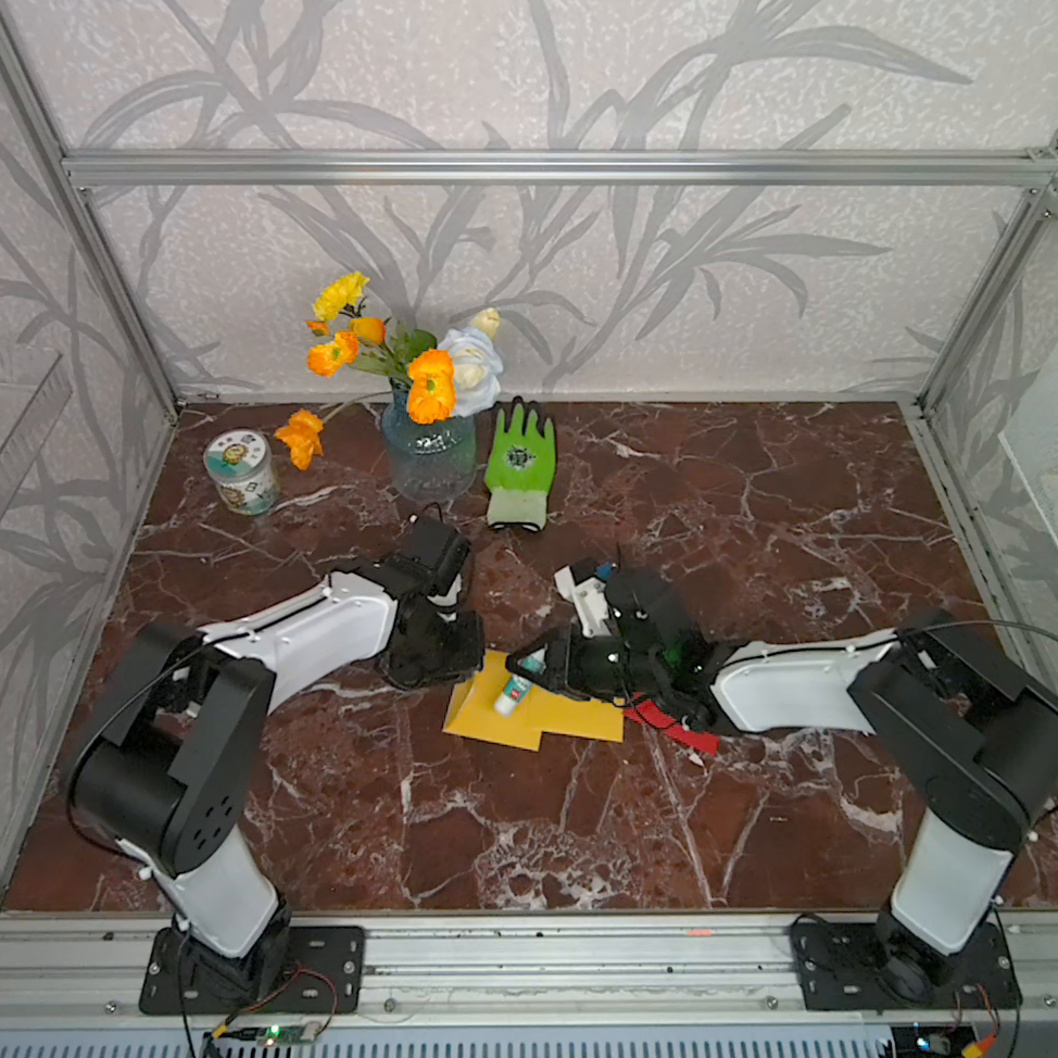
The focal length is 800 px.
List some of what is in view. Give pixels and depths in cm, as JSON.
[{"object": "small printed tin can", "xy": [243, 471], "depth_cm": 104.8}, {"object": "orange yellow artificial flowers", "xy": [456, 374], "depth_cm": 79.7}, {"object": "blue glass vase", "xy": [441, 457], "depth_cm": 103.4}, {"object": "green work glove", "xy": [519, 471], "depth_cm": 113.8}]
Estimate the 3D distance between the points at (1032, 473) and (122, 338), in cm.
117.0
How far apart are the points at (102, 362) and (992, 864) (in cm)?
112.1
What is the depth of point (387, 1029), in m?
0.725
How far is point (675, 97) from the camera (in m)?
0.923
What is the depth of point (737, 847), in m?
0.825
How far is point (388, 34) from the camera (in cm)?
86.6
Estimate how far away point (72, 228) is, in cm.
99.5
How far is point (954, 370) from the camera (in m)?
1.199
